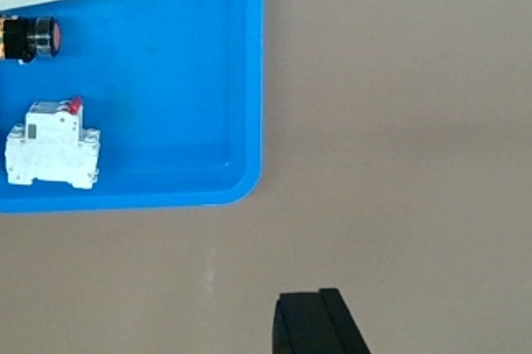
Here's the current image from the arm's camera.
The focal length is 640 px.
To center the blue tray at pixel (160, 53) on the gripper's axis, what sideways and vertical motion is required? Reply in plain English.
Shift 0.1 inches left and 2.1 inches up.
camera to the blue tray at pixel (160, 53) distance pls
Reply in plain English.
22.3 inches or so.
